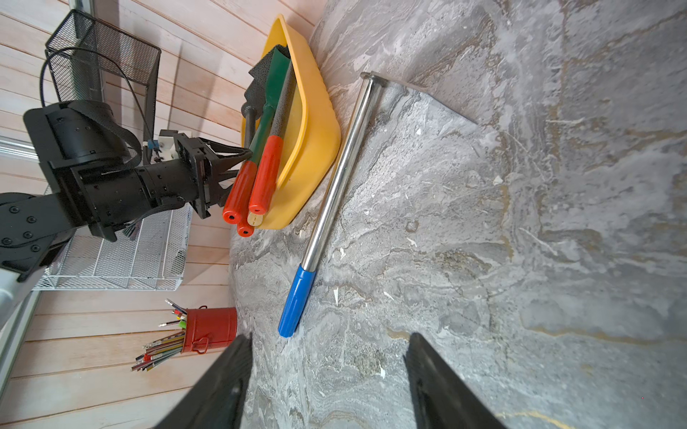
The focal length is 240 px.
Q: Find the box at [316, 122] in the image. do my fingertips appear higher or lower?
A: Lower.
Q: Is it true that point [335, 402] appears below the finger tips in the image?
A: Yes.
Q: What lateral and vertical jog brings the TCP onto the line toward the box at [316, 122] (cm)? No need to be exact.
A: Left 2cm, up 5cm.
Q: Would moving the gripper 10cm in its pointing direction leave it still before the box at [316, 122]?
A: Yes.
